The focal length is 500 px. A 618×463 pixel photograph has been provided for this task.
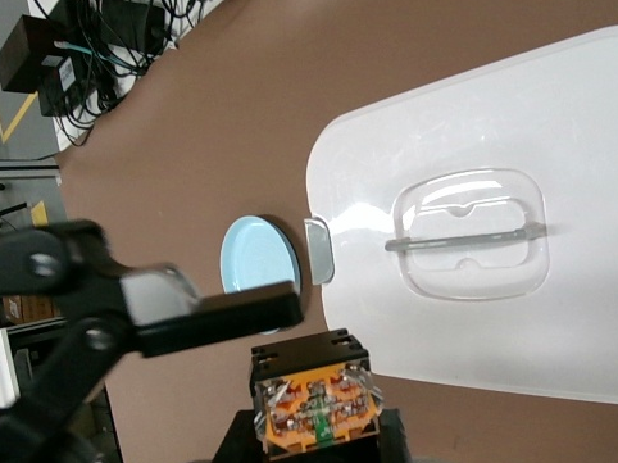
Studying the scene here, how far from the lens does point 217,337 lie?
167 millimetres

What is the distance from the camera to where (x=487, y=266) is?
35.5cm

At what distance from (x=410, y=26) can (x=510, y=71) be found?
0.262m

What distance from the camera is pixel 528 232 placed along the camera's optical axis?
0.327m

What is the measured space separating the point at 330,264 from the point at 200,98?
0.517 m

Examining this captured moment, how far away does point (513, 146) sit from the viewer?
33.2 cm

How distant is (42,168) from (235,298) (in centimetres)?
143.0

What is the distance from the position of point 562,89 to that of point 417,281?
0.179 m

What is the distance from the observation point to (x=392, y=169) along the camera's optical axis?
16.03 inches

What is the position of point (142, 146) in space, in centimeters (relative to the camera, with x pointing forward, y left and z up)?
(103.1, 33.0, 16.8)

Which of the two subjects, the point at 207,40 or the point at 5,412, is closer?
the point at 5,412

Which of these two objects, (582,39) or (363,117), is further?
(363,117)

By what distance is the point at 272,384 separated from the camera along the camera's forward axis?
13.7 centimetres

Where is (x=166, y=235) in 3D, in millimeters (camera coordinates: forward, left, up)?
(1008, 281, -9)

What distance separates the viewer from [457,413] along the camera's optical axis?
1.843 ft

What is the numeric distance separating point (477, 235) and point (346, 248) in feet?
0.486

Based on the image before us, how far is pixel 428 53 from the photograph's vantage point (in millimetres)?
545

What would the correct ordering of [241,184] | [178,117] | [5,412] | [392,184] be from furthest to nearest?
[178,117]
[241,184]
[392,184]
[5,412]

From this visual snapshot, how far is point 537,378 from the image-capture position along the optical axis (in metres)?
0.336

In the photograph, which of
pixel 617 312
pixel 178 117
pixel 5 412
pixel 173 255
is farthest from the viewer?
pixel 173 255

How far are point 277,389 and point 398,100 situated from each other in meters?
0.310

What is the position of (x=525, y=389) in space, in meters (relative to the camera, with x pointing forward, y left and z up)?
(0.345, -0.158, -0.115)

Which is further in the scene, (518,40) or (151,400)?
(151,400)
